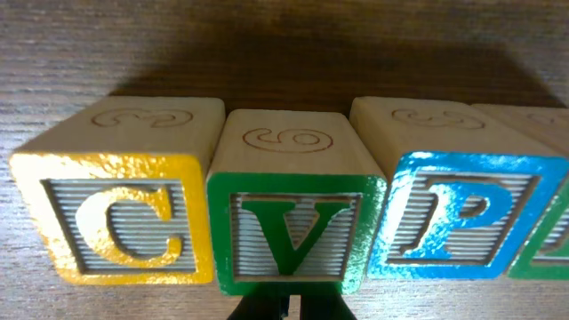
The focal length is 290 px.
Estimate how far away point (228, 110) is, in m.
0.072
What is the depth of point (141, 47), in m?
0.064
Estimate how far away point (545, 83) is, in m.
0.072
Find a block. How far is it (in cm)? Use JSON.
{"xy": [109, 172], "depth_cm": 4.5}
